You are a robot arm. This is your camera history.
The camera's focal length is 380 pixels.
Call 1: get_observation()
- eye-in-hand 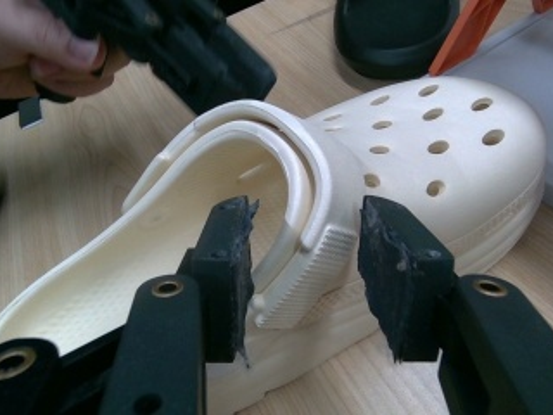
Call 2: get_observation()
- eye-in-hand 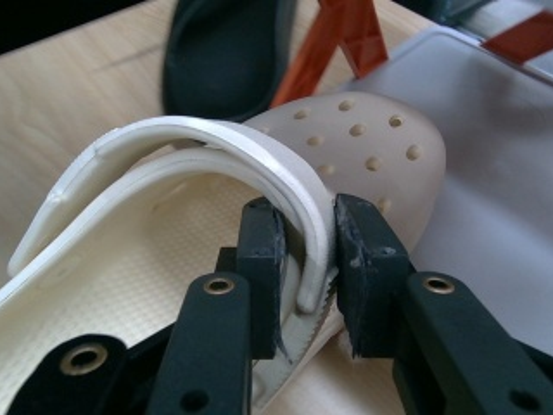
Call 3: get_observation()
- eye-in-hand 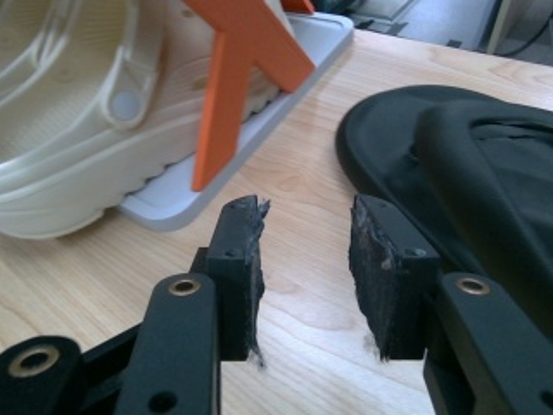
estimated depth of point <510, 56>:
1.332 meters.
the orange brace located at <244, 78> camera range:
0.225 meters.
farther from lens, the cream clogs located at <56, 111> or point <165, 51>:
The cream clogs located at <56, 111>.
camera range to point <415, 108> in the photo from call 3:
0.235 meters.
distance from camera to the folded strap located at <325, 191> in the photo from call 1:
0.100 meters.
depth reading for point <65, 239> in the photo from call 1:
0.244 meters.
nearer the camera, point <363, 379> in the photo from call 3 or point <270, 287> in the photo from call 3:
Point <363, 379> in the photo from call 3.
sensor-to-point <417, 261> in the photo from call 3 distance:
0.075 meters.
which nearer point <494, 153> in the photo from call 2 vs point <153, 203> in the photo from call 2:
Point <153, 203> in the photo from call 2.
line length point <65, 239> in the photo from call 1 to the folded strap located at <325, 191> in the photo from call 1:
0.211 meters.
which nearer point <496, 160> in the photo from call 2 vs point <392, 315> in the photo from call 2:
Point <392, 315> in the photo from call 2.
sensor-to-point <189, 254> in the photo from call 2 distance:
0.149 meters.
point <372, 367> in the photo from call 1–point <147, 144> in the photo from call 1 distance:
0.223 meters.
